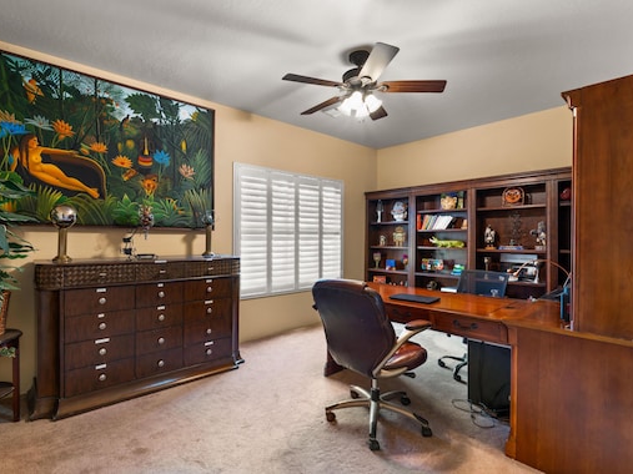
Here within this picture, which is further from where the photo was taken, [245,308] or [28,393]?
[245,308]

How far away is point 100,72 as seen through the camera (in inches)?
117

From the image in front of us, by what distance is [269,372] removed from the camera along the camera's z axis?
3.17 m

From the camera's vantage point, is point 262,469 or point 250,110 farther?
point 250,110

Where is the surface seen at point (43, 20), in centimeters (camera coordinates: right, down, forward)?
(-191, -151, 230)

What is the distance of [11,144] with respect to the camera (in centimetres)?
254

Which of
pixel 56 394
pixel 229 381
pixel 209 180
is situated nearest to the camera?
pixel 56 394

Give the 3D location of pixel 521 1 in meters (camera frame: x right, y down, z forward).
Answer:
(1.28, -1.48, 2.22)

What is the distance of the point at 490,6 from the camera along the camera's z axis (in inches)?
88.8

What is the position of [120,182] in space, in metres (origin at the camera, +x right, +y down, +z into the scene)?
(-1.80, -0.50, 3.07)

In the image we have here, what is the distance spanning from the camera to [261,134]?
13.8 feet

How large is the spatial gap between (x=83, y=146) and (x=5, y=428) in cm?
216

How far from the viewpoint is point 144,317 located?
273 centimetres

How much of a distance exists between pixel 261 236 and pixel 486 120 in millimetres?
3138

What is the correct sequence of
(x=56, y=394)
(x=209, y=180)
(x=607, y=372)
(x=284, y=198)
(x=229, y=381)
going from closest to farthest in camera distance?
1. (x=607, y=372)
2. (x=56, y=394)
3. (x=229, y=381)
4. (x=209, y=180)
5. (x=284, y=198)

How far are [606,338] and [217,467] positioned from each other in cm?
214

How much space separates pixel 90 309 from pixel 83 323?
0.11 m

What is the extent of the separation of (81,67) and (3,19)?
615 mm

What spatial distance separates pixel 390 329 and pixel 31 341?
280cm

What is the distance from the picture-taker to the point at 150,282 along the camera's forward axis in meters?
2.76

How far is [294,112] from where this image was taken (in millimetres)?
4085

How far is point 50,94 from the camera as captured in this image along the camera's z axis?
271cm

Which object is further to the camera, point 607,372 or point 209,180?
point 209,180
